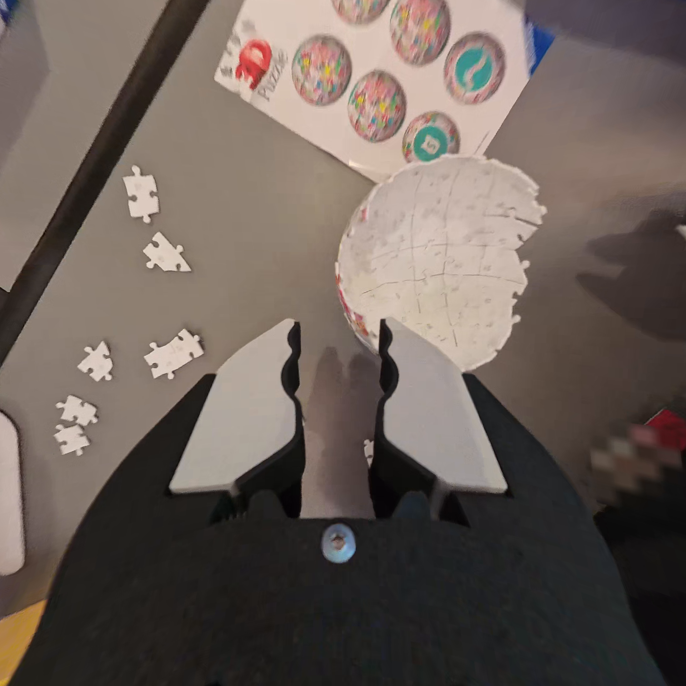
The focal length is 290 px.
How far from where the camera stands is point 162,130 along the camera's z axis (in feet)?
0.76

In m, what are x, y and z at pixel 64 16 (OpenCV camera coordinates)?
(-0.208, -0.243, 0.215)

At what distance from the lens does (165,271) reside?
0.849ft

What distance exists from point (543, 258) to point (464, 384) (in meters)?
0.23

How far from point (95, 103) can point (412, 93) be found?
0.25 m

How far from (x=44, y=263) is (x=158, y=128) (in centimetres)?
16.0

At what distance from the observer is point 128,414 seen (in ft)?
0.97

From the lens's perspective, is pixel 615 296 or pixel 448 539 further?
pixel 615 296

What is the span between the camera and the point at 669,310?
260mm

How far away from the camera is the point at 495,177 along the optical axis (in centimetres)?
16.6

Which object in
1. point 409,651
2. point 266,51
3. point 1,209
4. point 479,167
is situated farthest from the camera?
point 1,209

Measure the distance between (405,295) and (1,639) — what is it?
578 mm

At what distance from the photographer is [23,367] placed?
0.931 feet

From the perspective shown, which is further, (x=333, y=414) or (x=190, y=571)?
(x=333, y=414)

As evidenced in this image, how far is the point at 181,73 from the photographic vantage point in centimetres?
22.2

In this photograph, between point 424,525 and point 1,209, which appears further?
point 1,209

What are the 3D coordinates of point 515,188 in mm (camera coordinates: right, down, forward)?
(100, -89, 166)

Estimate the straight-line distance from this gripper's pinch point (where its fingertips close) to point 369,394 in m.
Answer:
0.16

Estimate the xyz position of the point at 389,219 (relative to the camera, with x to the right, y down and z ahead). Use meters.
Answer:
(0.031, -0.082, 0.191)

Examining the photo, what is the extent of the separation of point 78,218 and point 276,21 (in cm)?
22.5

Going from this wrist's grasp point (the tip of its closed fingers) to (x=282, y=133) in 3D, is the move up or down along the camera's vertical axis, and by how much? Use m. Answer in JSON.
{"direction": "up", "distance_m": 0.159}

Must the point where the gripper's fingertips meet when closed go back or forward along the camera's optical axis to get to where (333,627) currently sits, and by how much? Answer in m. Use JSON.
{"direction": "back", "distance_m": 0.103}

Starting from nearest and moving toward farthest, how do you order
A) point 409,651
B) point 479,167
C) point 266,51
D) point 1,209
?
point 409,651 → point 479,167 → point 266,51 → point 1,209

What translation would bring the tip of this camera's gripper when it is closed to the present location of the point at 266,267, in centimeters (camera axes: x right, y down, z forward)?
(-6.7, -5.8, 11.4)

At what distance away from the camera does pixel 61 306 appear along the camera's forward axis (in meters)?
0.27

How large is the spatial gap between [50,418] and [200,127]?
0.32 metres

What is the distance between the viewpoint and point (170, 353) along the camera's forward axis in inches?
10.84
